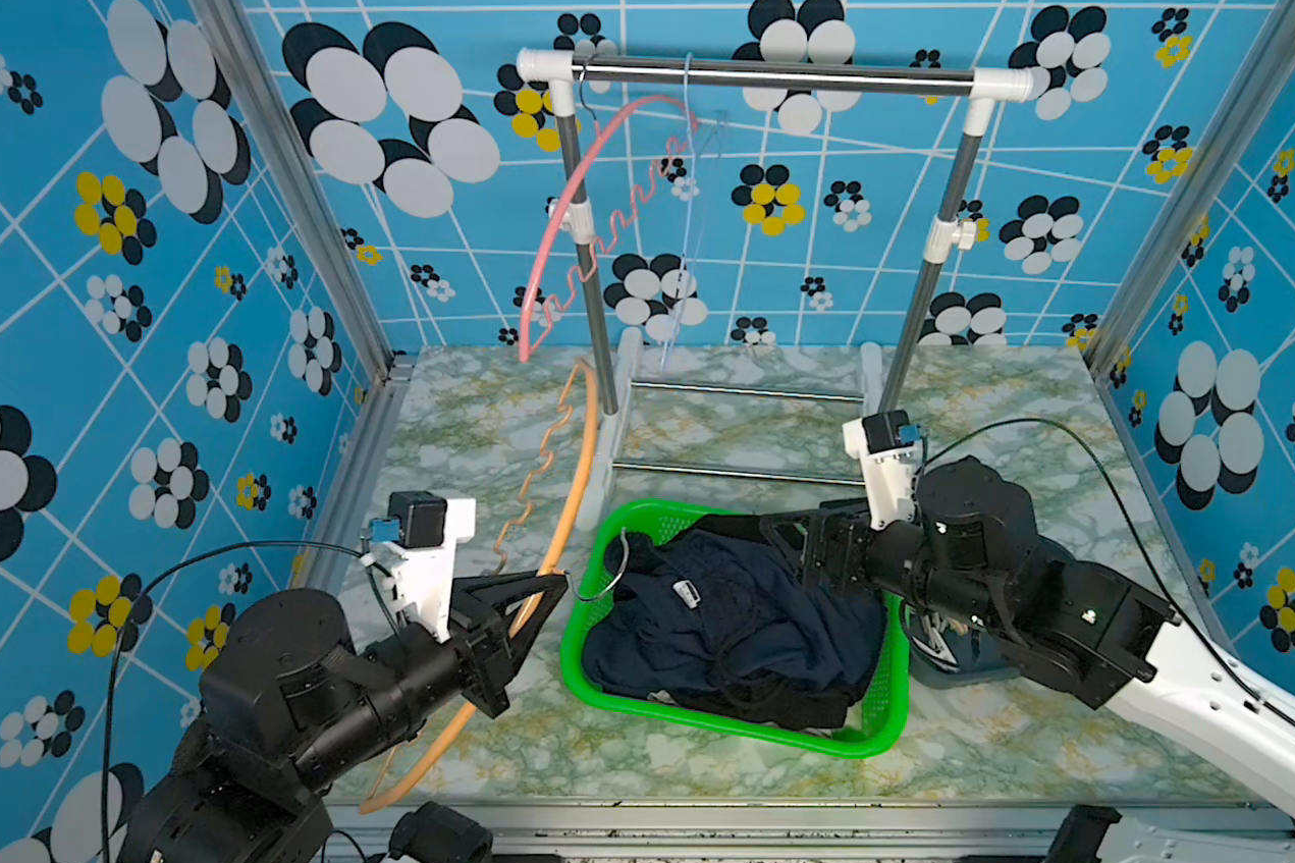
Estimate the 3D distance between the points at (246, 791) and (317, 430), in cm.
80.5
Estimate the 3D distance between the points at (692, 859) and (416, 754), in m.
0.328
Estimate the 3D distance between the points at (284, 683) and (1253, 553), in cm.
105.8
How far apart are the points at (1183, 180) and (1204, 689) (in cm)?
81.7
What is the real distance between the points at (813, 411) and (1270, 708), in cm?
76.6
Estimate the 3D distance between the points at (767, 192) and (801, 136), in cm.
9.1
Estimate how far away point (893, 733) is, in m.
0.771
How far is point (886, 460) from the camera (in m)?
0.601
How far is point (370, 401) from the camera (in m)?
1.239
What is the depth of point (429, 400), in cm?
118.2
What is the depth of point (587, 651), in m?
0.832
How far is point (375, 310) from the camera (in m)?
1.190
